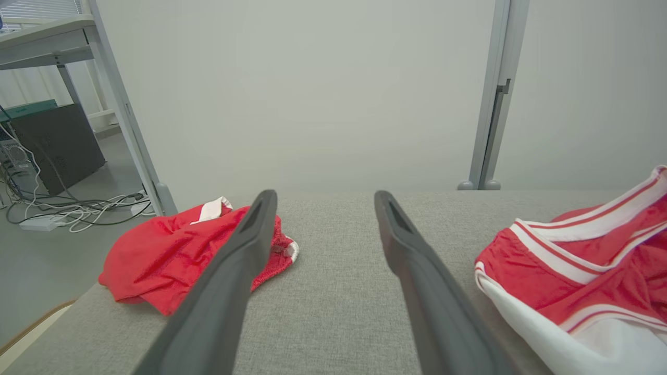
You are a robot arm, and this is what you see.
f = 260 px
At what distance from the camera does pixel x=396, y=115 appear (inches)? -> Around 25.5 inches.
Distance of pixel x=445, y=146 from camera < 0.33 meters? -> Nope.
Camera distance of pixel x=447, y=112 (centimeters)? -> It's roughly 62.7 centimeters from the lens.
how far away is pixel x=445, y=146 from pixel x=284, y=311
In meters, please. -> roughly 0.586 meters
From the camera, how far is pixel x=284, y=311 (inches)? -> Depth: 9.3 inches.
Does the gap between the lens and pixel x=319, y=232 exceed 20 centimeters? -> Yep.
